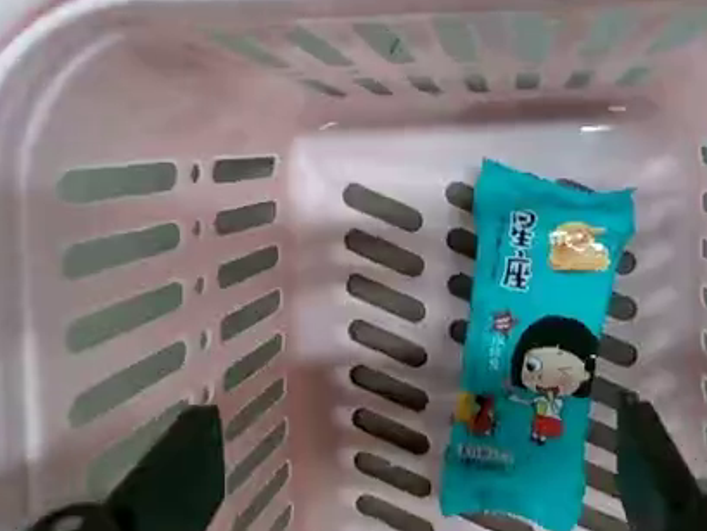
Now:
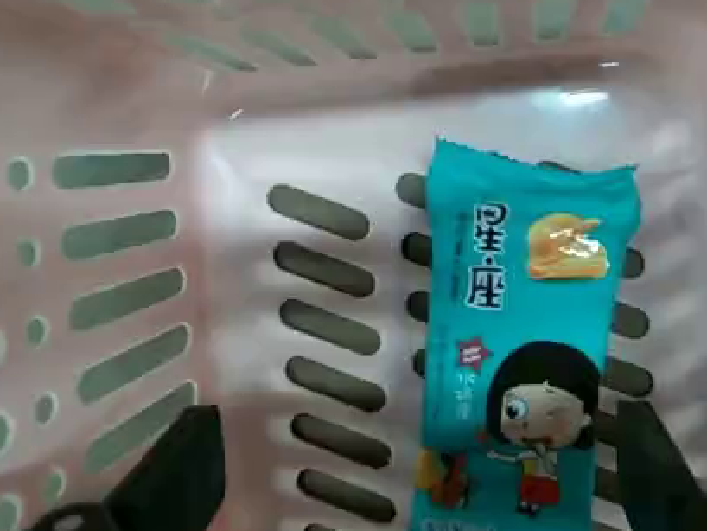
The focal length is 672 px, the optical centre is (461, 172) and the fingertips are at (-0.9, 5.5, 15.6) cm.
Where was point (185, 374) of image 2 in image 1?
[277, 328]
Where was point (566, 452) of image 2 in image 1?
[568, 399]
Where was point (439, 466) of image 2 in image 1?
[474, 404]
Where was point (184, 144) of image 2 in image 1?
[284, 150]
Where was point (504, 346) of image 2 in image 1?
[527, 318]
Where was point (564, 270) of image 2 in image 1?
[576, 264]
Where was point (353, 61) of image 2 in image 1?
[422, 94]
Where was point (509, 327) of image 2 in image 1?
[531, 304]
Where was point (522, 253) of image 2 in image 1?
[545, 250]
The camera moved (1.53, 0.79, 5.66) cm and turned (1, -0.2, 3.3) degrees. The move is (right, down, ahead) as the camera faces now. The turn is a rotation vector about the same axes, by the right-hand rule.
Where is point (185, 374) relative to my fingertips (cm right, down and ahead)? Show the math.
Match in image 1: (277, 328)
Lens distortion: small
With the camera's turn undone = (277, 328) rotated by (-1, 0.2, -3.3) degrees = (288, 351)
Shift in x = 288 - 185 = 103 px
Pixels from centre = 288 - 461 = -173 px
Depth = (focal length · move right - pixels from centre · move ahead) / shift = (672 · 1.53 - (-173) · 5.66) / 103 = (1028.16 - (-979.18)) / 103 = 2007.34 / 103 = 19.5 cm
Right of the camera = (x - centre x) · depth / focal length = (185 - 461) · 19.5 / 672 = -8.0 cm
Down from the camera = (y - centre y) · depth / focal length = (374 - 172) · 19.5 / 672 = 5.9 cm
From the fingertips = (right, down, depth) - fingertips = (-8.0, 5.9, 19.5) - (-0.9, 5.5, 15.6) = (-7.1, 0.4, 3.9) cm
Would closing now pinch that exact spot? no
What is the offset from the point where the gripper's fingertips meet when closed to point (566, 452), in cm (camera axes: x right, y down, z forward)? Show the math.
Match in image 1: (568, 399)
Lens distortion: small
With the camera's turn undone = (568, 399) rotated by (-1, 0.2, -3.3) degrees = (584, 406)
Shift in y = 406 - 452 = -46 px
Pixels from centre = 406 - 172 = 234 px
Depth = (focal length · move down - pixels from centre · move ahead) / shift = (672 · 0.79 - 234 · 5.66) / (-46) = (530.88 - 1324.44) / (-46) = -793.56 / (-46) = 17.3 cm
Right of the camera = (x - centre x) · depth / focal length = (566 - 461) · 17.3 / 672 = 2.7 cm
Down from the camera = (y - centre y) · depth / focal length = (452 - 172) · 17.3 / 672 = 7.2 cm
From the fingertips = (right, down, depth) - fingertips = (2.7, 7.2, 17.3) - (-0.9, 5.5, 15.6) = (3.6, 1.7, 1.7) cm
Would closing now pinch that exact spot? no
